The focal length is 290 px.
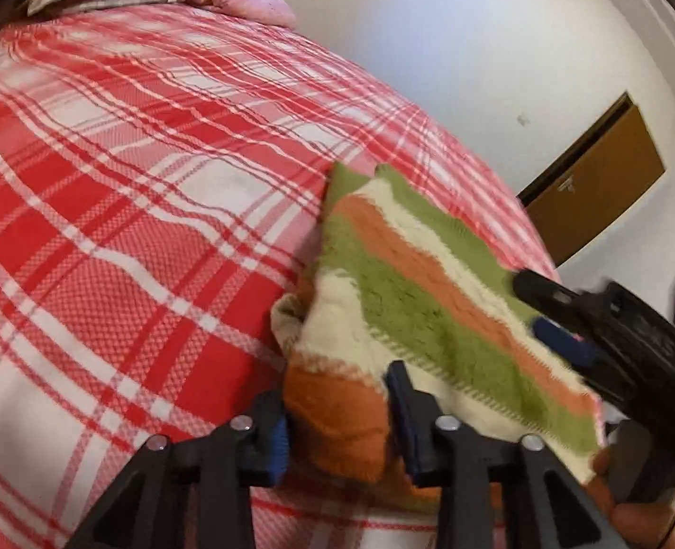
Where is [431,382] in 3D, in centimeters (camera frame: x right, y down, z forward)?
(4.8, 5.4, 13.5)

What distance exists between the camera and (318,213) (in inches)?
7.55

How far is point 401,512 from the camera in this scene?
98 mm

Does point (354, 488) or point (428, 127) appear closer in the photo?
point (354, 488)

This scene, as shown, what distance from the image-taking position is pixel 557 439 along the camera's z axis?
173 millimetres

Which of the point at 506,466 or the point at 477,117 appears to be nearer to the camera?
the point at 506,466

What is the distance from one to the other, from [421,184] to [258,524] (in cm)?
37.5

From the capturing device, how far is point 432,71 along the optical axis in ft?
5.206

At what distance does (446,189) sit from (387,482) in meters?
0.407

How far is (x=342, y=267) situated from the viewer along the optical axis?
13.0cm

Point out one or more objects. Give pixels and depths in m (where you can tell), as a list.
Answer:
- brown door (595,184)
- knitted sweater (428,313): 0.159 m

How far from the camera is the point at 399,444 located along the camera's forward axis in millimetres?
80

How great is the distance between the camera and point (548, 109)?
1.470 m

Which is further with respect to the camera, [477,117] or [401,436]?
[477,117]

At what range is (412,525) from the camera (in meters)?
0.095

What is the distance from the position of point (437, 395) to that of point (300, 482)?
0.269 ft

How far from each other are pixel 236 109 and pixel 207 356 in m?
0.247

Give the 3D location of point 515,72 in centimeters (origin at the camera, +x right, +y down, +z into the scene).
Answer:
(123.8, -146.7, 139.0)
